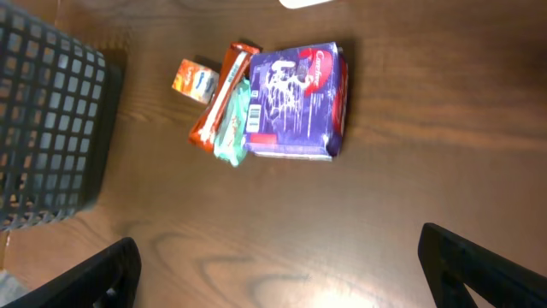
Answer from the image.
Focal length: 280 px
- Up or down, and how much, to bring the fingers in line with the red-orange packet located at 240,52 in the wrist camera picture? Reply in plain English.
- Looks like 3.5 cm up.
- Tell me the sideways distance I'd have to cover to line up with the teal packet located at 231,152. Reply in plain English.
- Should be 5.6 cm left.
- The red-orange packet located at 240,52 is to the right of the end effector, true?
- No.
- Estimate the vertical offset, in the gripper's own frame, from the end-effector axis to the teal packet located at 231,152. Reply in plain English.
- It's 8.7 cm down in the gripper's frame.
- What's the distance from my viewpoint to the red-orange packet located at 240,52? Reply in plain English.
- About 42.4 cm.
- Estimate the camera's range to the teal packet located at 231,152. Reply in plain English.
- 38.1 cm from the camera.
